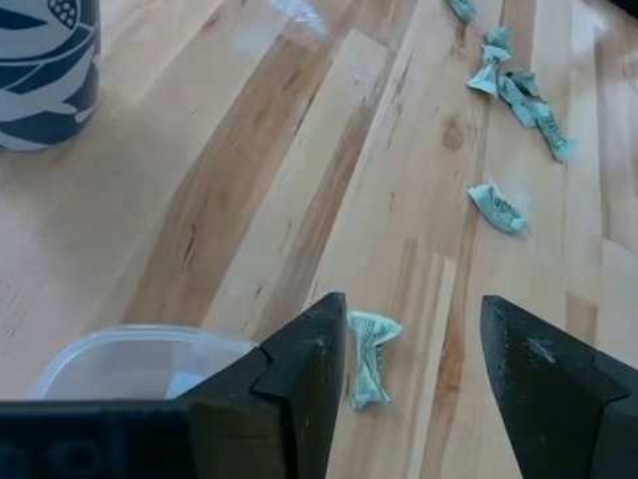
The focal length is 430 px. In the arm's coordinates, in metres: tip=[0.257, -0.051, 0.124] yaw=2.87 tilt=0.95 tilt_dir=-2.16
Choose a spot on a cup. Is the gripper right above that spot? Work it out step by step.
Cup: pixel (24, 40)
Spot straight below the gripper: (294, 406)
Error right in the picture ≈ -0.130 m
Error up in the picture ≈ 0.102 m
Picture right, in the arm's axes = (cos(yaw), sin(yaw)) = (cos(2.87), sin(2.87)) = (-0.963, 0.268)
Picture up, in the arm's axes = (-sin(yaw), cos(yaw)) = (-0.268, -0.963)
Move = error right × picture right + error up × picture up = -0.130 × (-0.963, 0.268) + 0.102 × (-0.268, -0.963) = (0.098, -0.133) m
Target = tip + move = (0.257, -0.051) + (0.098, -0.133) = (0.355, -0.184) m
Length of the move = √(0.098² + (-0.133)²) = 0.165 m
Lined up (within 0.02 m)? 0.165 ≥ 0.02, so no
